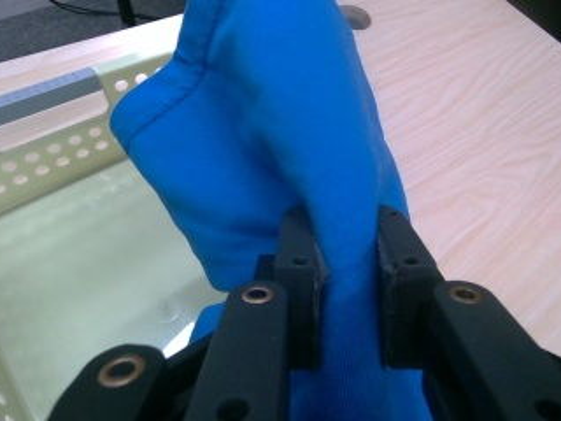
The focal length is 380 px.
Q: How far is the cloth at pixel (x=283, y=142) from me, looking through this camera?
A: 9.6 cm
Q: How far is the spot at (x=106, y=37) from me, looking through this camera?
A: 39.6 cm
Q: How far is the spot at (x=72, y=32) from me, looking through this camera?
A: 128.0 cm
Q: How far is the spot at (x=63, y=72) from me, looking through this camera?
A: 36.7 cm
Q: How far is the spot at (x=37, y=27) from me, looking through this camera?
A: 127.4 cm
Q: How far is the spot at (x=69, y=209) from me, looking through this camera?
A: 30.2 cm
